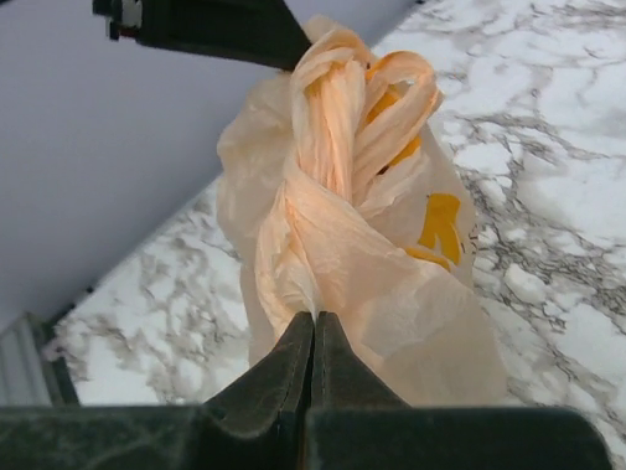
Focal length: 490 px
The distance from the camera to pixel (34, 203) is 577 millimetres.
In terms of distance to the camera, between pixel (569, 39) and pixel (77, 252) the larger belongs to pixel (77, 252).
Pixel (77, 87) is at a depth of 548 millimetres.
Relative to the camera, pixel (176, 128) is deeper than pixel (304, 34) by 380 millimetres.
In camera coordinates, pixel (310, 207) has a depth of 167 millimetres.
